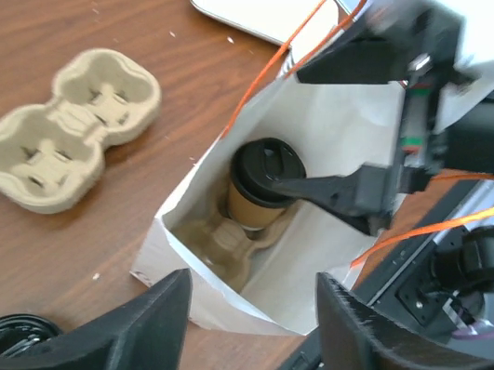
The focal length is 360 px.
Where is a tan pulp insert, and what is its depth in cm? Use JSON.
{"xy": [39, 155], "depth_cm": 41.5}
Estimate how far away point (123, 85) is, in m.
0.461
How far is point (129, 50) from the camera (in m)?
0.527
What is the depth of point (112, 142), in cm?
43.1
